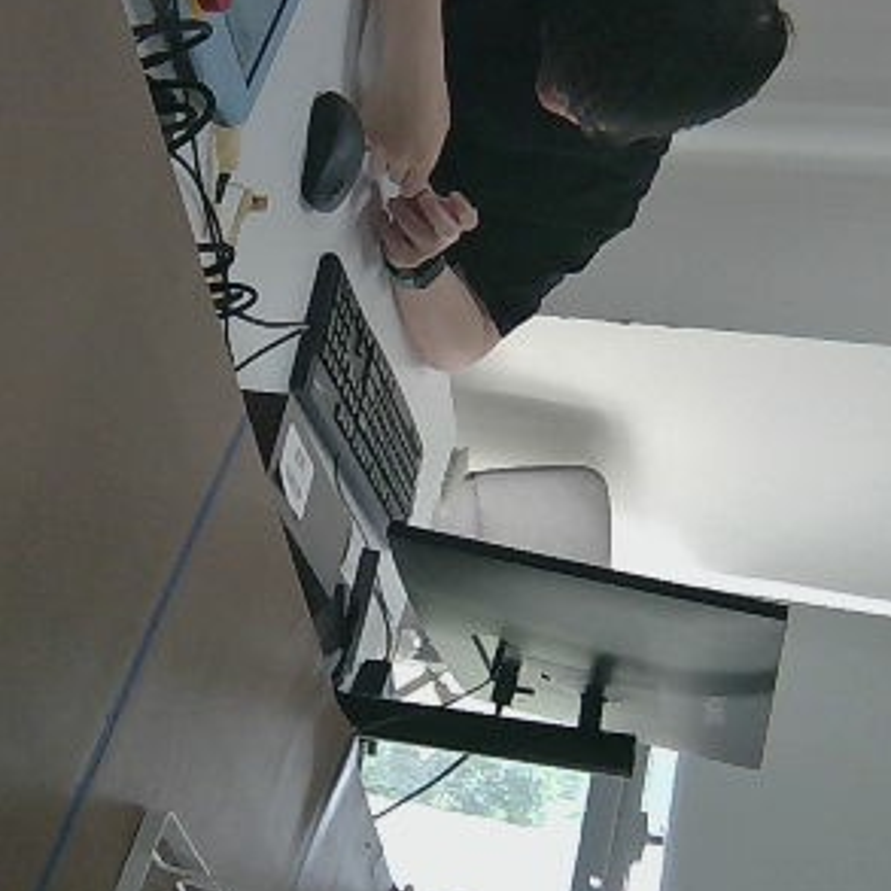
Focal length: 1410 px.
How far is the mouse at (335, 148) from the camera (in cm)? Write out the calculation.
Real size ≈ 10.4 cm
Edge pixels: (327, 212), (342, 94)
Apparent size = √((342 - 327)² + (212 - 94)²) = 119 px
Depth = focal length · real size / apparent size = 1410 · 10.4 / 119 = 123.2 cm
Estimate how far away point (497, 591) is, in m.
1.18
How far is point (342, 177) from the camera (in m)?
1.27
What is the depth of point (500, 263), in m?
1.66
